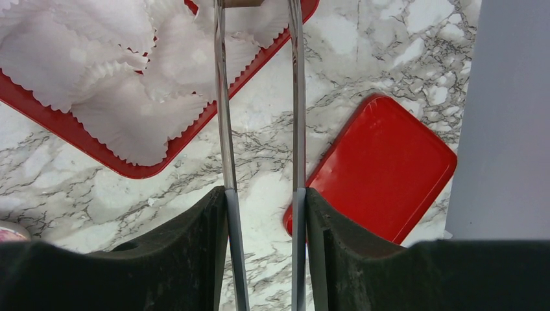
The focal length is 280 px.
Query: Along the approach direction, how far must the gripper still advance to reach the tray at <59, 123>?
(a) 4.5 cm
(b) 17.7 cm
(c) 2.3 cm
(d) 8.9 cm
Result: a
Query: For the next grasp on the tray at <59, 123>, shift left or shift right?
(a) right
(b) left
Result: b
